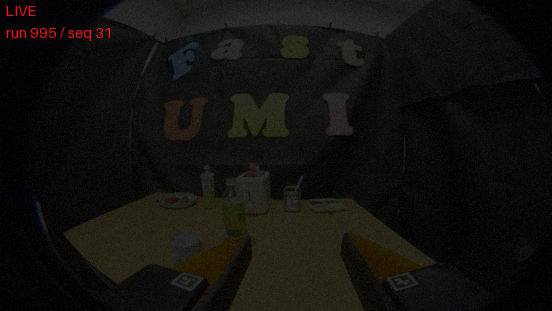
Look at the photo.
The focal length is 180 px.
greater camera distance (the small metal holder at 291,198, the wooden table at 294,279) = small metal holder
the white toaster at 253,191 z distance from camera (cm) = 70.8
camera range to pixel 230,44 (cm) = 101.7
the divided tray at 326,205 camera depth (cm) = 75.4
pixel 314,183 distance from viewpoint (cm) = 97.3
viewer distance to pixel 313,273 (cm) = 29.9
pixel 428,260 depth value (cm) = 23.0
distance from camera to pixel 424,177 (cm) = 71.0
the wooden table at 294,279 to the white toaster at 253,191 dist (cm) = 46.3
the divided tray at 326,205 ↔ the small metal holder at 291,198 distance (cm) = 16.1
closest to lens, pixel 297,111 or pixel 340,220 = pixel 340,220
